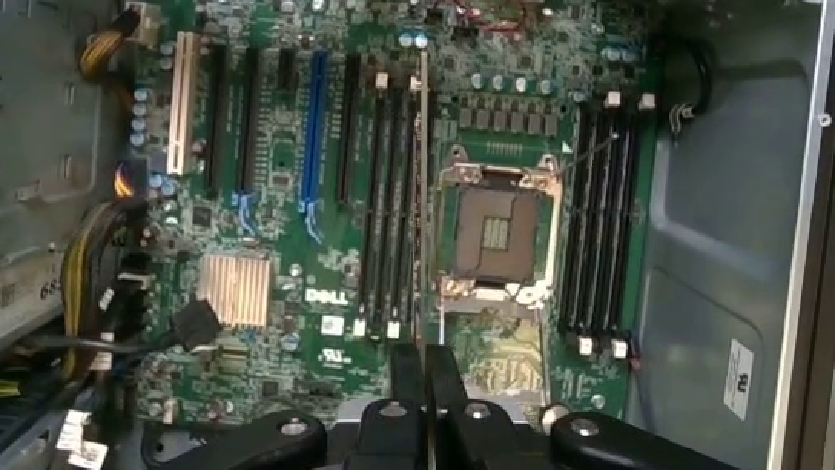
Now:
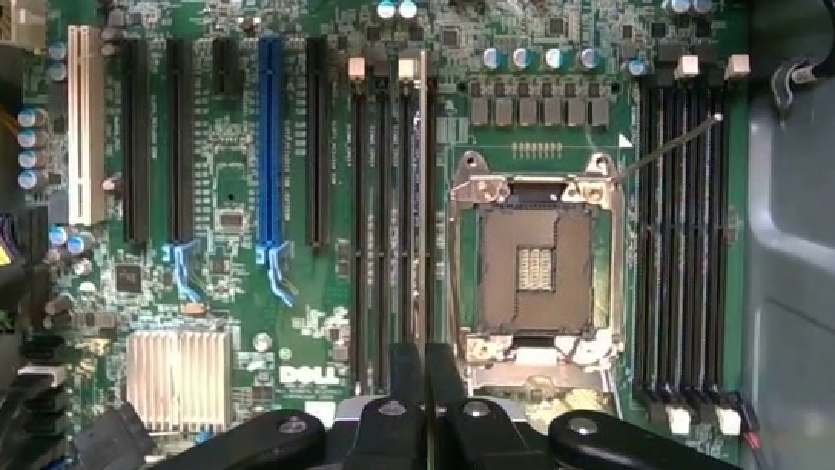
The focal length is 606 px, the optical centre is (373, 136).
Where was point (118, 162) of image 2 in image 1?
[203, 131]
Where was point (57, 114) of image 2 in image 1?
[160, 93]
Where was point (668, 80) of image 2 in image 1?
[600, 107]
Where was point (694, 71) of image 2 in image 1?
[617, 103]
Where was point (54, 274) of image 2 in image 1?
[149, 208]
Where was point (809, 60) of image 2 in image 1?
[691, 103]
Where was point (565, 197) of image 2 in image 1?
[521, 184]
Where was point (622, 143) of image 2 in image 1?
[564, 149]
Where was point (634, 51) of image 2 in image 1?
[579, 84]
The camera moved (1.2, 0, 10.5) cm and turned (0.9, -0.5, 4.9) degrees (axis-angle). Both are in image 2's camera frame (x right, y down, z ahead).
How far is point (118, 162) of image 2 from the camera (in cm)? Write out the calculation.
In image 1: (203, 131)
Lens distortion: small
Without the rotation = (203, 131) rotated by (-0.9, 0.5, -4.9) degrees = (209, 155)
Shift in x = 209 - 118 = 91 px
Pixels from centre = 209 - 373 = -164 px
Depth = (focal length * move right - pixels from centre * move ahead) / shift = (606 * 1.2 - (-164) * 10.5) / 91 = (727.2 - (-1722)) / 91 = 2449.2 / 91 = 26.9 cm
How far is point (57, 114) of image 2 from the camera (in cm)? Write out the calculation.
In image 1: (160, 93)
Lens distortion: small
Without the rotation = (160, 93) rotated by (-0.9, 0.5, -4.9) degrees = (164, 121)
Shift in x = 164 - 57 = 107 px
Pixels from centre = 164 - 373 = -209 px
Depth = (focal length * move right - pixels from centre * move ahead) / shift = (606 * 1.2 - (-209) * 10.5) / 107 = (727.2 - (-2194.5)) / 107 = 2921.7 / 107 = 27.3 cm
